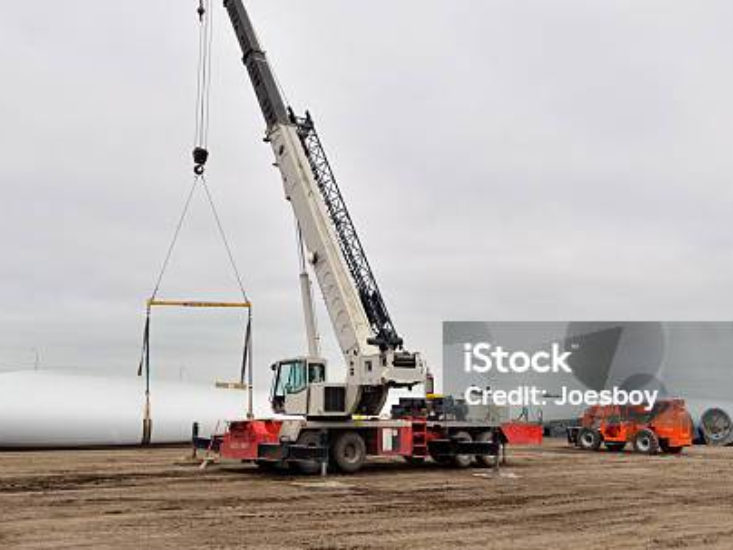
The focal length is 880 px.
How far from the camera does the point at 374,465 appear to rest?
953 inches

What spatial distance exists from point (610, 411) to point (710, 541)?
2239 cm

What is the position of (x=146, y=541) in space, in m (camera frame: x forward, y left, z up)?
(10.85, 2.71, -3.28)

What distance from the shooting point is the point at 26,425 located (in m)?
28.9

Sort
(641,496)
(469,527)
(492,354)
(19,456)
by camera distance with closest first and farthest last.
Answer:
(469,527) → (641,496) → (19,456) → (492,354)

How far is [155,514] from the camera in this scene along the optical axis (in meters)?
13.3

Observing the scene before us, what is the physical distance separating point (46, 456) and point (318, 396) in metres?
10.6

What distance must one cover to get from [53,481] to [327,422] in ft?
20.8

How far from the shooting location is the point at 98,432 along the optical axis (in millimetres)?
30315

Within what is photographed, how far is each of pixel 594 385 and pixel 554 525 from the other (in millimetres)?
28454

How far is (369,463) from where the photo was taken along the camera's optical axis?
2517cm

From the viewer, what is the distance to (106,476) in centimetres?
1937

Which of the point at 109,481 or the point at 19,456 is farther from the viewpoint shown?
the point at 19,456

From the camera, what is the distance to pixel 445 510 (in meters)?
14.4

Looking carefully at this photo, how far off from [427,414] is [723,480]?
7406mm

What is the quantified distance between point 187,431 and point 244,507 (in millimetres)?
18322

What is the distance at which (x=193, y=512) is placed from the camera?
1359cm

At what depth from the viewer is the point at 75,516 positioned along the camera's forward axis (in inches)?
508

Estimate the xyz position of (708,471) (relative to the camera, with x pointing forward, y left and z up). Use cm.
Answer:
(2362, -901, -517)

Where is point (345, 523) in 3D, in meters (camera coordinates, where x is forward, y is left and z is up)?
(12.75, 0.30, -3.57)

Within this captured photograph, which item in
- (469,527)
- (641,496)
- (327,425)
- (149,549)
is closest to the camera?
(149,549)

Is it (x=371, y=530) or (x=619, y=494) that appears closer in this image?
(x=371, y=530)

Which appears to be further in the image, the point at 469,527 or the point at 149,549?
the point at 469,527
